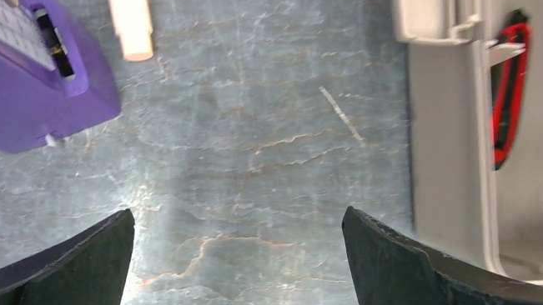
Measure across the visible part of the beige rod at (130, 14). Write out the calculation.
Physical size ≈ 3.0 cm
Edge pixels: (112, 18), (149, 12)
Size in pixels = √((149 - 112)² + (18 - 12)²) = 37 px
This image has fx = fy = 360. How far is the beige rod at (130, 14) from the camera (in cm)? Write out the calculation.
Depth = focal length × physical size / size in pixels = 360 × 3.0 / 37 = 29.2 cm
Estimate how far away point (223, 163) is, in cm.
32.4
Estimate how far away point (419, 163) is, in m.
0.327
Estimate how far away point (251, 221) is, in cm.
32.6
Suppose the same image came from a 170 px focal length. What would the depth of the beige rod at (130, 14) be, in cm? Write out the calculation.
Depth = focal length × physical size / size in pixels = 170 × 3.0 / 37 = 13.8 cm
